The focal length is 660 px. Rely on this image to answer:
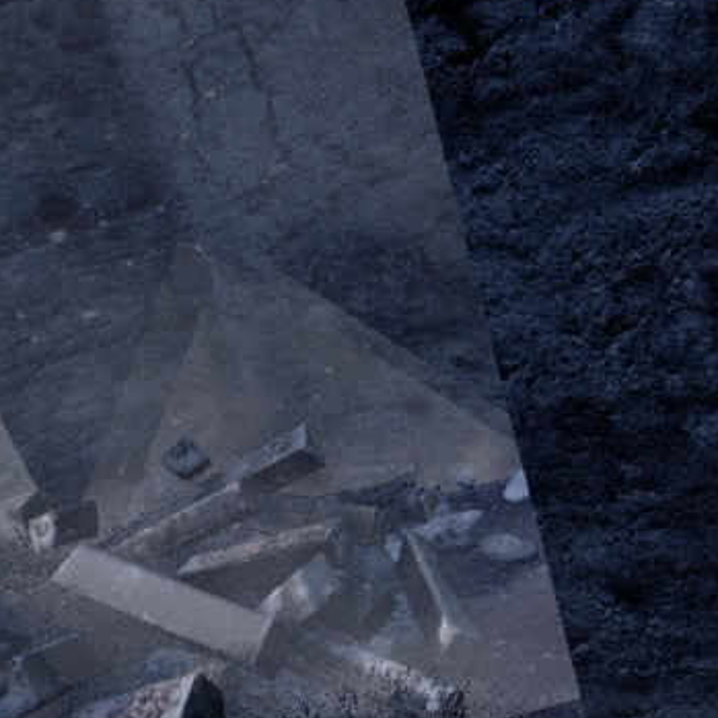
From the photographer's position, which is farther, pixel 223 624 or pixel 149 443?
pixel 149 443

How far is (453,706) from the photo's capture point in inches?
107

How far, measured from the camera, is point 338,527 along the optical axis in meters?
3.84

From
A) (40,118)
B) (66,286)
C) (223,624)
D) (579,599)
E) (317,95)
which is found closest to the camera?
(579,599)

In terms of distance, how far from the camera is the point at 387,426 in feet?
15.4

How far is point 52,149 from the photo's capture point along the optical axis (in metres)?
4.16

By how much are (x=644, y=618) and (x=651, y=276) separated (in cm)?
93

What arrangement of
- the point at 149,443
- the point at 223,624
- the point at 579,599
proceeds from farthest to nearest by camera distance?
the point at 149,443 > the point at 223,624 > the point at 579,599

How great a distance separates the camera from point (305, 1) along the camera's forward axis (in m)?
3.61

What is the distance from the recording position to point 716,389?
1404 millimetres

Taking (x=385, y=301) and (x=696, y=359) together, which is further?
(x=385, y=301)

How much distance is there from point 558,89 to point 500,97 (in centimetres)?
12

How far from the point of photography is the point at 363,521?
13.3 ft

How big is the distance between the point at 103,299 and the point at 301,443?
5.25 feet

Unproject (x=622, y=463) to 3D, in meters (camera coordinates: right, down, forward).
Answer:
(0.63, 0.24, 1.55)

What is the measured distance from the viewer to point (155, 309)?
181 inches

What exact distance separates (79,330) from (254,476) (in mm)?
1480

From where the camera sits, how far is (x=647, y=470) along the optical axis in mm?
1538

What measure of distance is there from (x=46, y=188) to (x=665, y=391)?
399 centimetres

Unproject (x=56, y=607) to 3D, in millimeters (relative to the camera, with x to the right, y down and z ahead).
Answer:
(-1654, 1348, 4059)

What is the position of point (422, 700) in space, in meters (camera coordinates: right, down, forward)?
(0.27, 1.34, 2.81)

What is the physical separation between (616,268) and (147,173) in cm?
377

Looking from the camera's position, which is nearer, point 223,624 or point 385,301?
point 223,624
